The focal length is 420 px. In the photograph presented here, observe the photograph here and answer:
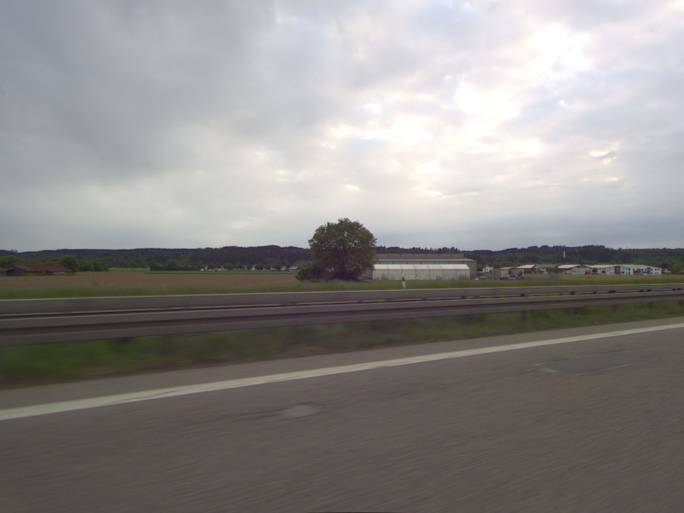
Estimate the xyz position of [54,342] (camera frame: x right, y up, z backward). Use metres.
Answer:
(-3.57, -1.02, -5.37)

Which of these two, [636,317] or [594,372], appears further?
[636,317]

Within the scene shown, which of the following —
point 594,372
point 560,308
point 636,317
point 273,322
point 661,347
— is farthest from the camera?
point 636,317

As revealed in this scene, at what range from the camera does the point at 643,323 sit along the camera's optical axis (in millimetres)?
10438

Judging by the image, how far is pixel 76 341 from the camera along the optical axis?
5.47m

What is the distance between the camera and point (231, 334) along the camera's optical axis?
7.46 meters

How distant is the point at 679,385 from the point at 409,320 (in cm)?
499

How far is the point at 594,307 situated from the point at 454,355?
28.0 ft

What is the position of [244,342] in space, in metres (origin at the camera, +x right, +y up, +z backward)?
(-1.60, -1.35, -6.99)

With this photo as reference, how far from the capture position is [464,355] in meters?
6.66

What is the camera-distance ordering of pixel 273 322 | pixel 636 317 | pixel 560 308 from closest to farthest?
1. pixel 273 322
2. pixel 560 308
3. pixel 636 317

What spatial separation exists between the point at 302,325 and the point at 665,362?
5.72 metres

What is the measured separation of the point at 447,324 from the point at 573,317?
12.2 feet

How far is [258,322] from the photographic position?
260 inches

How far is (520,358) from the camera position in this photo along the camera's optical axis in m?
6.53

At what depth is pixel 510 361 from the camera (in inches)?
249

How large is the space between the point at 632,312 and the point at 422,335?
7.90 m

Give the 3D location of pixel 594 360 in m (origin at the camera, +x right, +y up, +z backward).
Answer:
(3.97, -1.57, -6.45)

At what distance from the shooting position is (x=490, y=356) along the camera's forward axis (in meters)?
6.66

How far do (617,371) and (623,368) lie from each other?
30 cm

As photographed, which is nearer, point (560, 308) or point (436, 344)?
point (436, 344)

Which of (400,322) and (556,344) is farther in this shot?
(400,322)

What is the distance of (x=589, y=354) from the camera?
693cm
